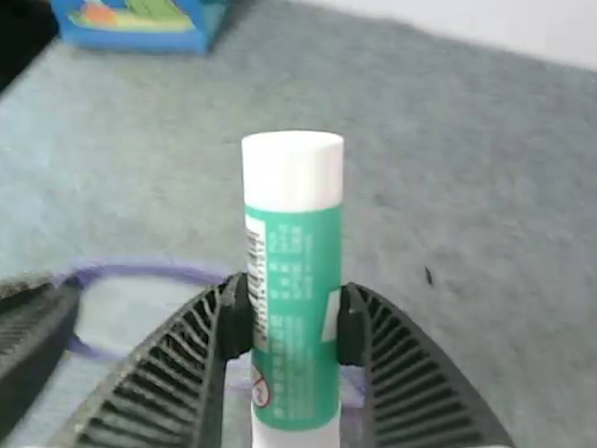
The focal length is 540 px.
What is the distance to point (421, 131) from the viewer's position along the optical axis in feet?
1.534

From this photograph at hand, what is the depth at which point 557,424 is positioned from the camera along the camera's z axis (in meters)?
0.334

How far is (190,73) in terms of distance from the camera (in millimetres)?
583

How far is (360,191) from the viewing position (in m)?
0.457

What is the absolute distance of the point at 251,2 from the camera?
0.621 meters

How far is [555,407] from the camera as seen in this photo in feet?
1.110

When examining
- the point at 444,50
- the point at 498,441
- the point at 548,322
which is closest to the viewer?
the point at 498,441

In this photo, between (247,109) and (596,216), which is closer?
(596,216)

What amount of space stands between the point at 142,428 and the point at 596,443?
329 mm

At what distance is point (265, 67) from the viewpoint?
56.5cm

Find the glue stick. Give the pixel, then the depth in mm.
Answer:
(291, 221), 118 mm

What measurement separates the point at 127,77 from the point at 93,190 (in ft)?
0.481

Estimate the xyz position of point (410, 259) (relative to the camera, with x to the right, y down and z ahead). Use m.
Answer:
(0.086, 0.027, 0.414)

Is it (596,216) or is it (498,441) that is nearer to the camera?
(498,441)

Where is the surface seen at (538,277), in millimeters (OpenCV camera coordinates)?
(169, 38, 379)

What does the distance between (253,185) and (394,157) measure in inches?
14.11

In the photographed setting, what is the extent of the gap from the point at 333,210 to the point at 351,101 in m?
0.406

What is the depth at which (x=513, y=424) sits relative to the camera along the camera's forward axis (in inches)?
13.43
